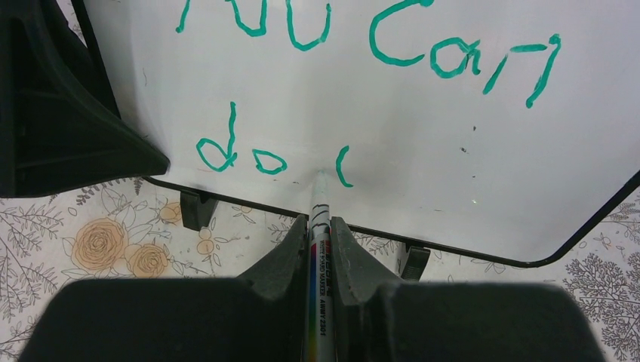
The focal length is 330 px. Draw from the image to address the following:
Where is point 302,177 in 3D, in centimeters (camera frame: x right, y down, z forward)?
(-1.4, -0.5, 21.1)

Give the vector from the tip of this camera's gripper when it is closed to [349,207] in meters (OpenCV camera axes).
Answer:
(0.018, -0.003, 0.072)

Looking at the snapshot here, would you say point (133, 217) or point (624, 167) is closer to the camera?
point (624, 167)

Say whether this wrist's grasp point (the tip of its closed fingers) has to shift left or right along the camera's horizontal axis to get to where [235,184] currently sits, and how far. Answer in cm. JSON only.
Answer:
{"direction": "left", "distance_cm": 5.9}

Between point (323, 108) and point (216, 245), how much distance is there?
137mm

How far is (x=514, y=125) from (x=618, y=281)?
7.12 inches

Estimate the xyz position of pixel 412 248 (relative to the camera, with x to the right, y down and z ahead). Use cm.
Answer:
(5.9, 4.3, 21.7)

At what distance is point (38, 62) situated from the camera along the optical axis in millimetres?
126

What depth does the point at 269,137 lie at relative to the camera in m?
0.195

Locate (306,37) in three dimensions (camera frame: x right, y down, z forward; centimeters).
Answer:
(-0.8, -7.0, 15.5)

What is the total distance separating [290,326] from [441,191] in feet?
0.522

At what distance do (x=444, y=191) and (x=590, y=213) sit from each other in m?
0.086

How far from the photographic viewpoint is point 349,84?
16.7cm

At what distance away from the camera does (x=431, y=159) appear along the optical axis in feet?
0.616

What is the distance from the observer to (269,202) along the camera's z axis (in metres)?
0.230

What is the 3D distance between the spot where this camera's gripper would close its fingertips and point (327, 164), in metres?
0.061

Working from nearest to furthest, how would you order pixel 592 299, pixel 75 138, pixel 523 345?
1. pixel 523 345
2. pixel 75 138
3. pixel 592 299

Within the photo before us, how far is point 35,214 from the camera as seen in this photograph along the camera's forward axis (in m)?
0.249

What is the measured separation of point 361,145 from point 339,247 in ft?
0.316

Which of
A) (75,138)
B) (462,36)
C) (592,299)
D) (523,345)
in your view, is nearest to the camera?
(523,345)

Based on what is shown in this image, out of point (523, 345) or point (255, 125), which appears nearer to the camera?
point (523, 345)

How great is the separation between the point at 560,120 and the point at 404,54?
0.279 ft

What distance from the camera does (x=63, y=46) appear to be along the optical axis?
16.8 centimetres

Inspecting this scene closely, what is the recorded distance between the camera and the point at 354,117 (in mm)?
179

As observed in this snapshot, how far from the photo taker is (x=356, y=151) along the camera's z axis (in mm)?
192

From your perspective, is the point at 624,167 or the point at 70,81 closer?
the point at 70,81

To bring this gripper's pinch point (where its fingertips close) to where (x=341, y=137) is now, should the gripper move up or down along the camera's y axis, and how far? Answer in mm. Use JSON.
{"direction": "up", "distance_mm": 45}
